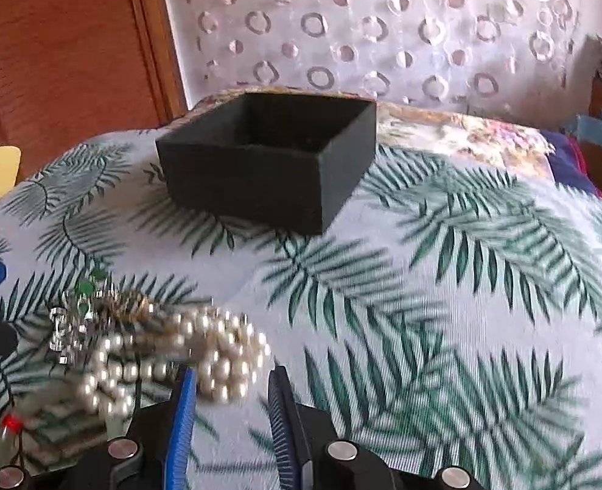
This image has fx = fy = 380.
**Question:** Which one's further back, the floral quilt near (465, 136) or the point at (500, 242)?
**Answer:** The floral quilt near (465, 136).

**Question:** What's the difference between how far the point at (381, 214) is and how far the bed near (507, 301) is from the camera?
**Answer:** 7 centimetres.

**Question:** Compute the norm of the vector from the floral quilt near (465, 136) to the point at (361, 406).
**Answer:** 118 centimetres.

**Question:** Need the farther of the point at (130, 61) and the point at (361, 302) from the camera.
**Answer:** The point at (130, 61).

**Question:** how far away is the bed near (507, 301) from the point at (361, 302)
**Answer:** 9 centimetres.

